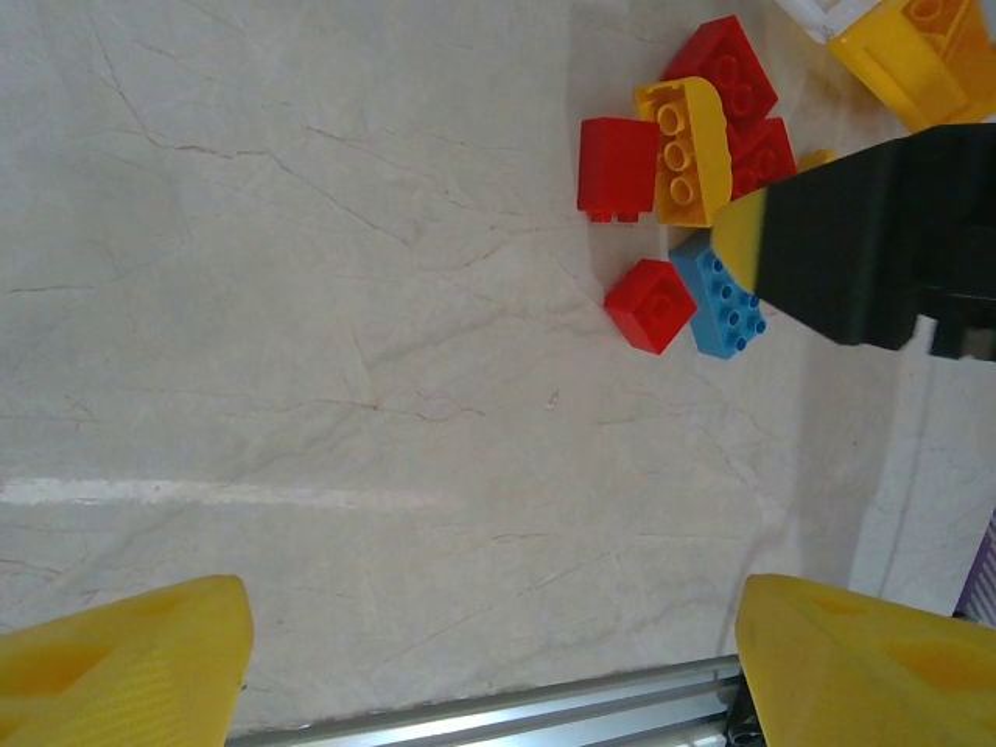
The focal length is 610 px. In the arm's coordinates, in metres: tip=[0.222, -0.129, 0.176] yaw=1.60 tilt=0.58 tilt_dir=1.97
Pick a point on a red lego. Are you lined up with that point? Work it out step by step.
Red lego: at (651, 304)
Where the gripper would land: (266, 378)
Error right in the picture ≈ 0.169 m
Error up in the picture ≈ 0.016 m
Picture right, in the arm's axes = (cos(yaw), sin(yaw)) = (cos(1.60), sin(1.60)) = (-0.029, 1.000)
Picture up, in the arm's axes = (-sin(yaw), cos(yaw)) = (-1.000, -0.029)
Move = error right × picture right + error up × picture up = 0.169 × (-0.029, 1.000) + 0.016 × (-1.000, -0.029) = (-0.021, 0.169) m
Goal = tip + move = (0.222, -0.129) + (-0.021, 0.169) = (0.201, 0.040) m
Length of the move = √((-0.021)² + 0.169²) = 0.170 m
Lined up (within 0.02 m)? 0.170 ≥ 0.02, so no
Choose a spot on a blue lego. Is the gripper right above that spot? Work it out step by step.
Blue lego: at (727, 319)
Where the gripper would land: (266, 378)
Error right in the picture ≈ 0.218 m
Error up in the picture ≈ 0.006 m
Picture right, in the arm's axes = (cos(yaw), sin(yaw)) = (cos(1.60), sin(1.60)) = (-0.029, 1.000)
Picture up, in the arm's axes = (-sin(yaw), cos(yaw)) = (-1.000, -0.029)
Move = error right × picture right + error up × picture up = 0.218 × (-0.029, 1.000) + 0.006 × (-1.000, -0.029) = (-0.012, 0.218) m
Goal = tip + move = (0.222, -0.129) + (-0.012, 0.218) = (0.210, 0.089) m
Length of the move = √((-0.012)² + 0.218²) = 0.218 m
Lined up (within 0.02 m)? 0.218 ≥ 0.02, so no
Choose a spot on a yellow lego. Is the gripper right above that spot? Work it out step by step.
Yellow lego: at (687, 108)
Where the gripper would land: (266, 378)
Error right in the picture ≈ 0.170 m
Error up in the picture ≈ 0.100 m
Picture right, in the arm's axes = (cos(yaw), sin(yaw)) = (cos(1.60), sin(1.60)) = (-0.029, 1.000)
Picture up, in the arm's axes = (-sin(yaw), cos(yaw)) = (-1.000, -0.029)
Move = error right × picture right + error up × picture up = 0.170 × (-0.029, 1.000) + 0.100 × (-1.000, -0.029) = (-0.105, 0.167) m
Goal = tip + move = (0.222, -0.129) + (-0.105, 0.167) = (0.117, 0.038) m
Length of the move = √((-0.105)² + 0.167²) = 0.197 m
Lined up (within 0.02 m)? 0.197 ≥ 0.02, so no
